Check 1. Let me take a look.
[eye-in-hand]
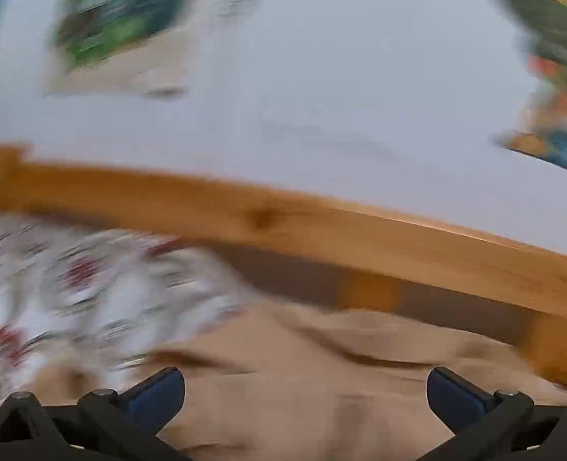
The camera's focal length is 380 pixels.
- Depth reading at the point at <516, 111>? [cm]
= 31.3
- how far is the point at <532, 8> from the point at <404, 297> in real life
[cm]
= 34.1
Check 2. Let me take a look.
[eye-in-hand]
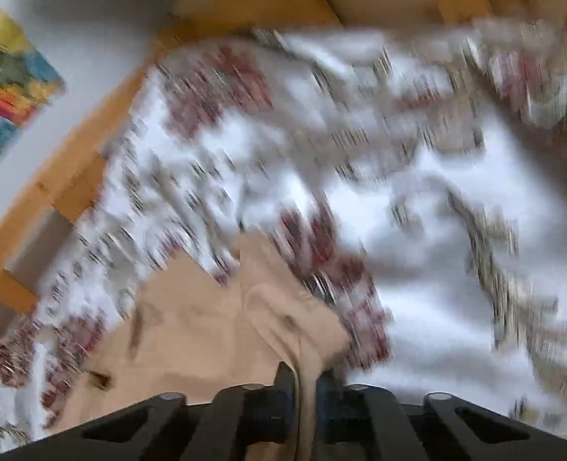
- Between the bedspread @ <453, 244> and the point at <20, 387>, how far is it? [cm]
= 62.3
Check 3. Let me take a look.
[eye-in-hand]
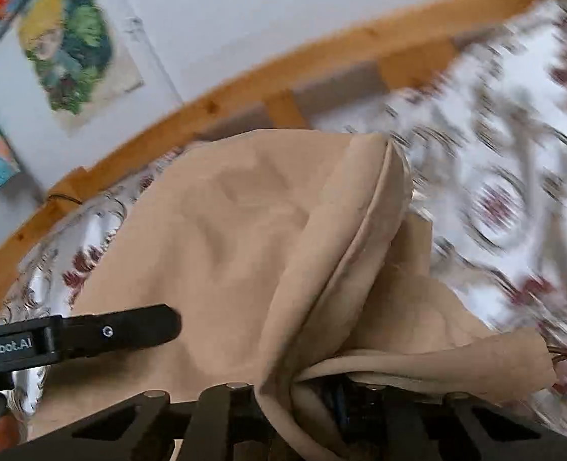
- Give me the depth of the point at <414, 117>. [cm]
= 44.9
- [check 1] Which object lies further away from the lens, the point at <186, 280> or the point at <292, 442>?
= point at <186, 280>
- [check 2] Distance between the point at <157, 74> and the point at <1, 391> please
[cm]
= 56.7
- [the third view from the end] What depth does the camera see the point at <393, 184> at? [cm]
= 35.7
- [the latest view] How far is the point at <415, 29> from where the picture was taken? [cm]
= 47.7
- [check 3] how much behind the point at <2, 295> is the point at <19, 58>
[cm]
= 9.9
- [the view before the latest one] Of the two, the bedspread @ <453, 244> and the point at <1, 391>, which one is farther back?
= point at <1, 391>
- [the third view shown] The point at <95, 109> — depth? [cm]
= 74.0
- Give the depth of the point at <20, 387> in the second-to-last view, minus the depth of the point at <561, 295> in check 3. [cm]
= 24.0
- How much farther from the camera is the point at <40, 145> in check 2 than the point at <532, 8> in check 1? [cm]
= 31.0
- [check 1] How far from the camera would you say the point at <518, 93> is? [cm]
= 30.9
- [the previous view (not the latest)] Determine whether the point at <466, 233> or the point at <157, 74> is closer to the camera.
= point at <466, 233>
